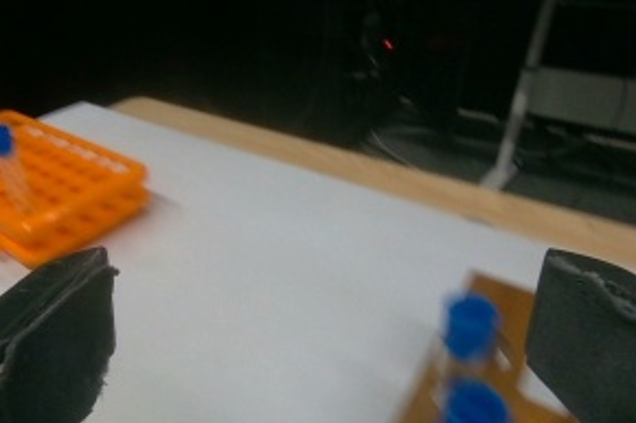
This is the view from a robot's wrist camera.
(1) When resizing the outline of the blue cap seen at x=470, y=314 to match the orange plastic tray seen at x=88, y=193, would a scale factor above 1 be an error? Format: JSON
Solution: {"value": "no"}
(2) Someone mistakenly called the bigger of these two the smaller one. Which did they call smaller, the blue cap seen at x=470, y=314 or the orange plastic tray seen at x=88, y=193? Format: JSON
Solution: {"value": "the orange plastic tray"}
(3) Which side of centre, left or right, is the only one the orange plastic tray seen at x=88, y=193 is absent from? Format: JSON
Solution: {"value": "right"}
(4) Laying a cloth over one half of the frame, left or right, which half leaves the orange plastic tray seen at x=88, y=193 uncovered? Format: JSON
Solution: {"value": "right"}
